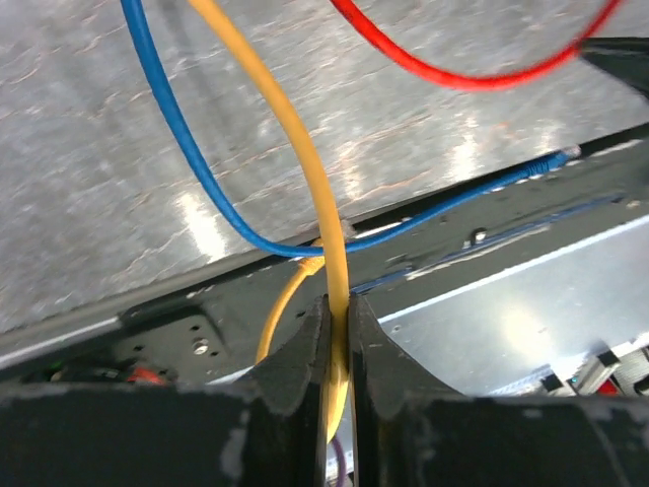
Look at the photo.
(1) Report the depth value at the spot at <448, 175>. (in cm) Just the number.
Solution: 30
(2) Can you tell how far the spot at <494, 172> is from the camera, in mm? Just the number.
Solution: 315
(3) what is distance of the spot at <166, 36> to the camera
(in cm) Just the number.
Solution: 18
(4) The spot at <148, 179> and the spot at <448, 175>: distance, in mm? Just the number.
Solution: 187
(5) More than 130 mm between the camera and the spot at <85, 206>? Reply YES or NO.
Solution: YES
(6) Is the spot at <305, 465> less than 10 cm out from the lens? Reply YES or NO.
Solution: YES
